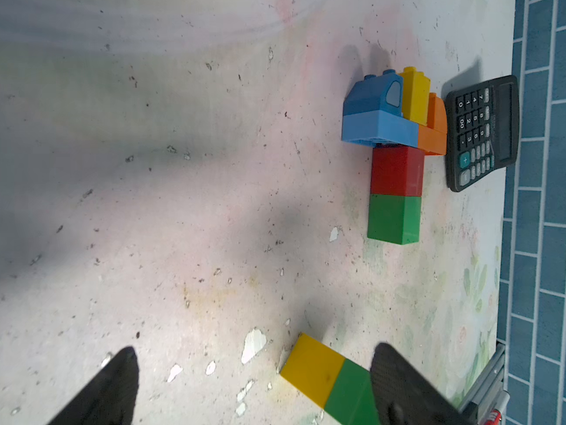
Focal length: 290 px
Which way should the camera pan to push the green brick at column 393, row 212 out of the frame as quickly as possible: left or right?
Left

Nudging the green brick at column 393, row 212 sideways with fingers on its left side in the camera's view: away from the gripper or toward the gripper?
Away from the gripper

